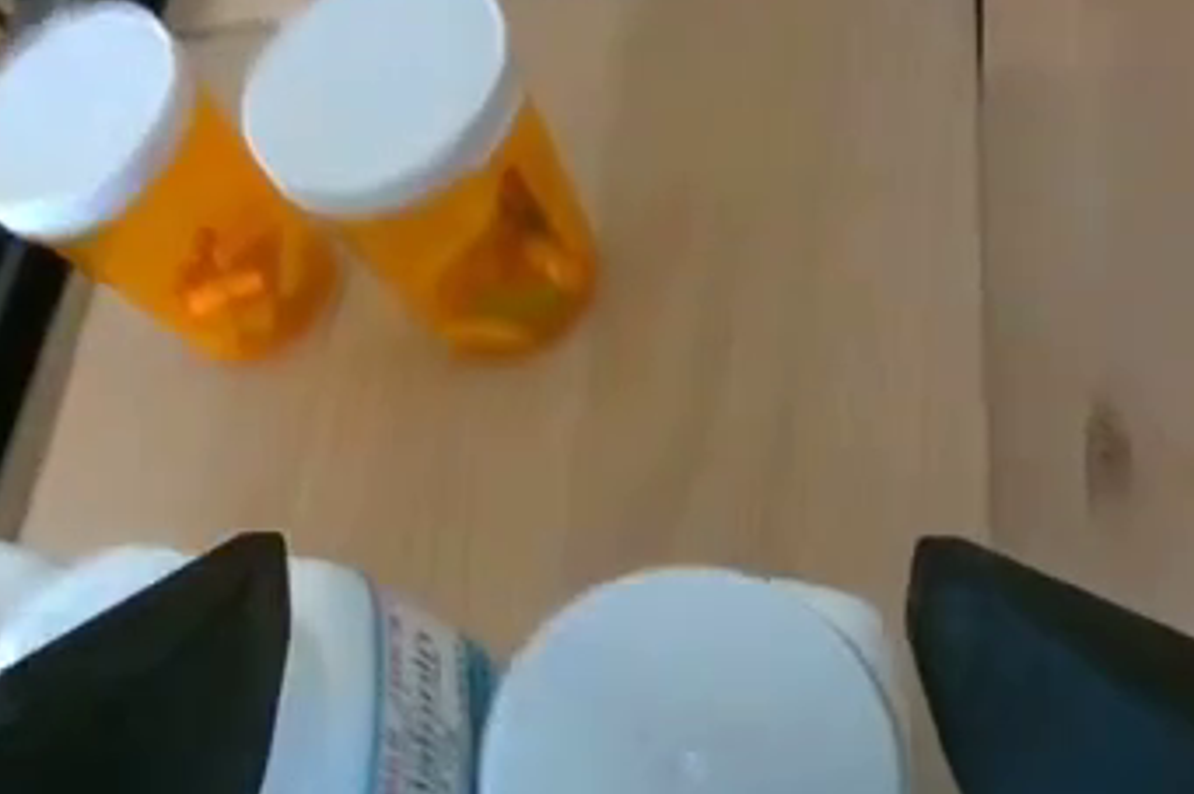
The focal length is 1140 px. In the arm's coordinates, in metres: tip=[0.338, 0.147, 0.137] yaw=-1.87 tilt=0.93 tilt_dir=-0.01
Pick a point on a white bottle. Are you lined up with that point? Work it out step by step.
White bottle: pixel (702, 774)
Spot straight below the gripper: (612, 591)
Gap right in the image ≈ 0.007 m
Gap up in the image ≈ -0.017 m
Image right, in the arm's axes = (cos(yaw), sin(yaw)) = (cos(-1.87), sin(-1.87)) = (-0.295, -0.956)
Image up, in the arm's axes = (-sin(yaw), cos(yaw)) = (0.956, -0.295)
Move = gap right · image right + gap up · image up = 0.007 · (-0.295, -0.956) + (-0.017) · (0.956, -0.295) = (-0.018, -0.002) m
New position = tip + move = (0.338, 0.147) + (-0.018, -0.002) = (0.320, 0.145) m
Distance to move = √((-0.018)² + (-0.002)²) = 0.018 m
Lined up (within 0.02 m)? 0.018 < 0.02, so yes
